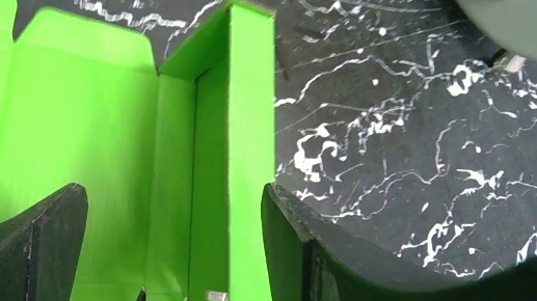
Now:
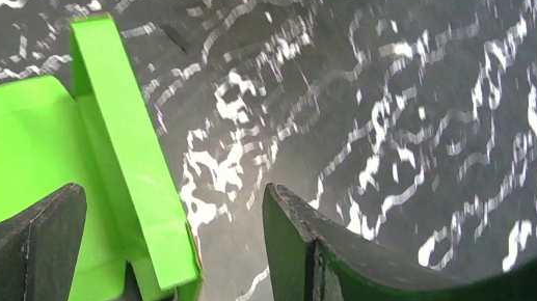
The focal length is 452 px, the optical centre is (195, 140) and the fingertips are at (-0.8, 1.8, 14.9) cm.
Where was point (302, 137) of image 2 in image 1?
[361, 223]
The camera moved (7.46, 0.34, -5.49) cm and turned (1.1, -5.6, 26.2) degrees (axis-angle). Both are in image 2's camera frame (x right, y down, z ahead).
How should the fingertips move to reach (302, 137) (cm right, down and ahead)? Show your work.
In image 1: (361, 223)
Lens distortion: small
With the camera's turn undone = (361, 223) rotated by (-1.1, 5.6, -26.2) degrees = (435, 140)
Disparity in x = 435 - 302 = 133 px
Pixels from centre = 435 - 195 = 240 px
Depth = (focal length * move right - pixels from centre * move ahead) / disparity = (452 * 7.46 - 240 * (-5.49)) / 133 = (3371.92 - (-1317.6)) / 133 = 4689.52 / 133 = 35.3 cm
Right of the camera = (x - centre x) * depth / focal length = (302 - 195) * 35.3 / 452 = 8.4 cm
Down from the camera = (y - centre y) * depth / focal length = (137 - 140) * 35.3 / 452 = -0.2 cm
Offset = (right, down, depth) - fingertips = (8.4, -0.2, 35.3) - (-0.8, 1.8, 14.9) = (9.2, -2.0, 20.4) cm
Is that point where the fingertips would close? no
